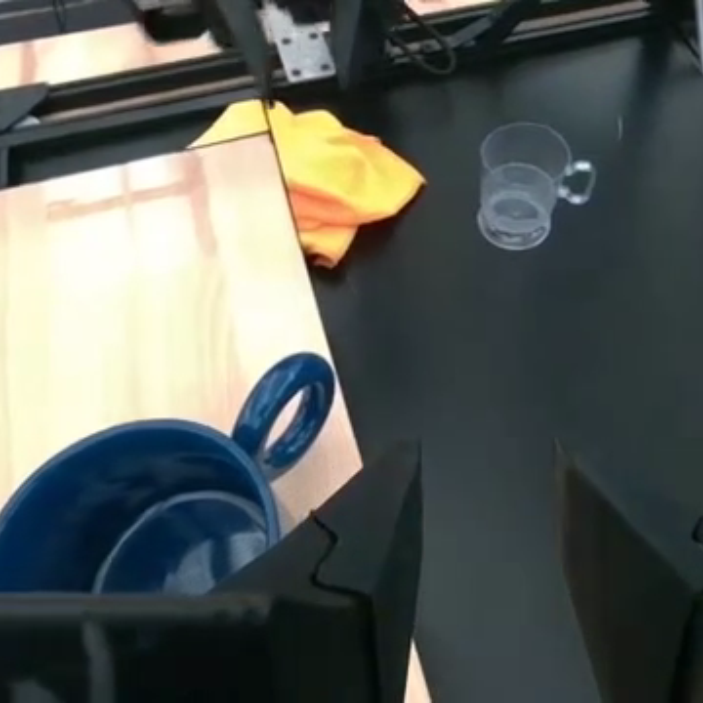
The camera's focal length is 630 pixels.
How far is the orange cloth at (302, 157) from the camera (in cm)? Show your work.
True size ~ 16.7 cm
Endpoints: (244, 102), (372, 222)
Apparent size = sqrt((372 - 244)**2 + (222 - 102)**2) = 175 px
Depth = focal length * true size / apparent size = 630 * 16.7 / 175 = 60.1 cm
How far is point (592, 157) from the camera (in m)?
0.641
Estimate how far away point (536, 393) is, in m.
0.514
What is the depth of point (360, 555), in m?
0.065
